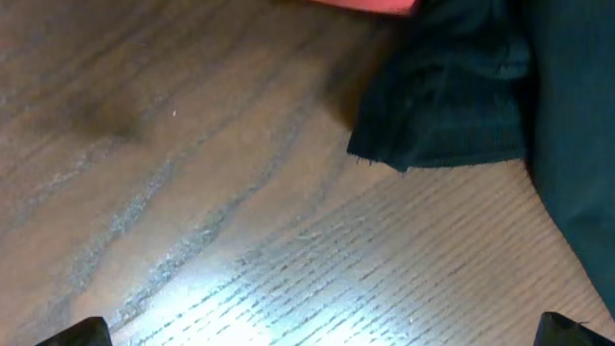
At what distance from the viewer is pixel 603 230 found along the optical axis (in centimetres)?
18.1

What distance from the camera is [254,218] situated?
0.164 meters

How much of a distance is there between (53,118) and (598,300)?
24.3 cm

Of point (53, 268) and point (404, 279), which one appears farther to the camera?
point (404, 279)

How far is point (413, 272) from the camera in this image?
178mm

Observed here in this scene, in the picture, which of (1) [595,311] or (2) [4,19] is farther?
(1) [595,311]

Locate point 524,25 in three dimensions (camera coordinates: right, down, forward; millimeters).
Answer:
(73, -49, 143)

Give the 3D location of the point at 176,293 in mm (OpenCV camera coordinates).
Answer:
(-50, 46, 163)

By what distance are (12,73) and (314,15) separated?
0.336 feet

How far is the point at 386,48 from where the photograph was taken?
0.162m

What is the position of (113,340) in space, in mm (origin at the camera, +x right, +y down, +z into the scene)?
(-74, 64, 162)

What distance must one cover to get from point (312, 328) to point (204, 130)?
0.090 metres

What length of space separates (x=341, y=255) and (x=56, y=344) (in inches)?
4.32

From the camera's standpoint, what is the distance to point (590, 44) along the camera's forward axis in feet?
0.469

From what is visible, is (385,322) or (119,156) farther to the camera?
(385,322)

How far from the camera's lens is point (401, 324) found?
0.181m

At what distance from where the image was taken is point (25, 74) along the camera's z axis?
14.4 centimetres

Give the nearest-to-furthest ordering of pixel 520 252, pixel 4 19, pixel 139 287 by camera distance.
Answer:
pixel 4 19, pixel 139 287, pixel 520 252

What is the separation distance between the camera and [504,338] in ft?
0.625

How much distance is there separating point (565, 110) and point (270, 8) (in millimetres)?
111

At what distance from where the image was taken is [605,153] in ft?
0.536

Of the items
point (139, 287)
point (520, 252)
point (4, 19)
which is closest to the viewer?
point (4, 19)

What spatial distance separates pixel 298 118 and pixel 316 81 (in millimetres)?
15
